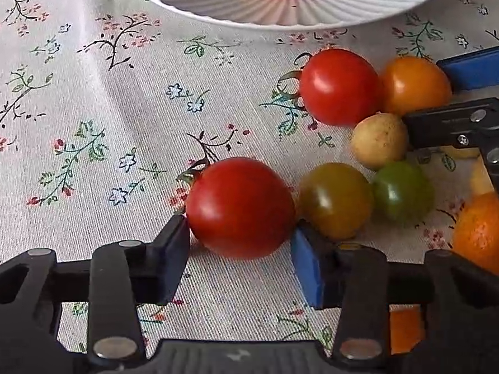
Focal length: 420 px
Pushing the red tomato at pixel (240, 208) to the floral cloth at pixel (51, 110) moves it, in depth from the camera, farther
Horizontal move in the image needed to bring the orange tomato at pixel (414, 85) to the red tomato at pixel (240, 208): left.
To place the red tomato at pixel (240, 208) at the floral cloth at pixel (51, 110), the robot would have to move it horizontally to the left in the image.
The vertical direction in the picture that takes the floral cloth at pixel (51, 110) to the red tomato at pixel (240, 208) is down.
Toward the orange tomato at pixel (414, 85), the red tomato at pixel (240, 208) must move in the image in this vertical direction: up.
